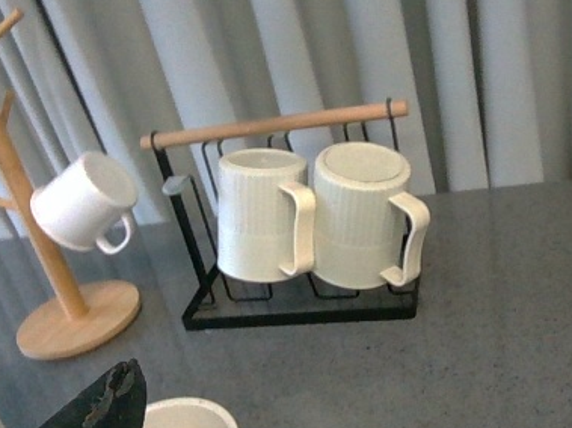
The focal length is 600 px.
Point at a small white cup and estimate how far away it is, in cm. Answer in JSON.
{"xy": [94, 196], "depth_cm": 53.1}
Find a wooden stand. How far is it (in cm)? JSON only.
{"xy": [80, 320], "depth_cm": 61.5}
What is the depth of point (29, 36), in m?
0.69
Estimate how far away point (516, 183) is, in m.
0.72
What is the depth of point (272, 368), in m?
0.51
